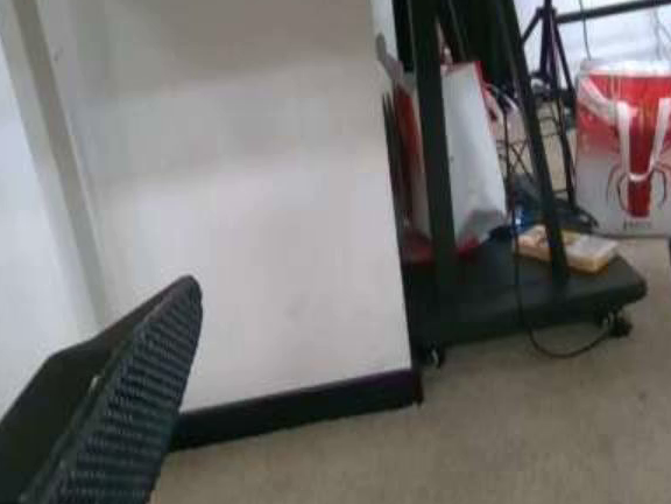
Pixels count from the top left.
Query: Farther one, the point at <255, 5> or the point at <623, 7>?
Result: the point at <623, 7>
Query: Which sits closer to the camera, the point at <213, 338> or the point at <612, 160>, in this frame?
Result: the point at <213, 338>
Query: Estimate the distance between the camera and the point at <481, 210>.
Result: 1.077 meters
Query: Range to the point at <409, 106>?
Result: 1.080 meters
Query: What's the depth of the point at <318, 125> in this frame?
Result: 0.829 meters
